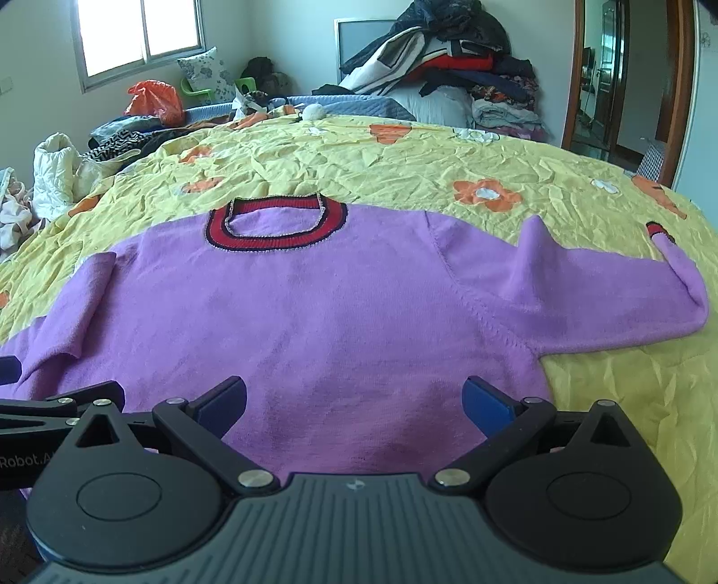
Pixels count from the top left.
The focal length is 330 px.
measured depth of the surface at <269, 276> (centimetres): 30
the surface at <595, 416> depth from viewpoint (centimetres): 7
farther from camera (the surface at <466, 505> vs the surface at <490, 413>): surface at <490, 413>
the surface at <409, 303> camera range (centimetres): 27
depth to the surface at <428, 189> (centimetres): 42
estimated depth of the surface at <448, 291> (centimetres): 27
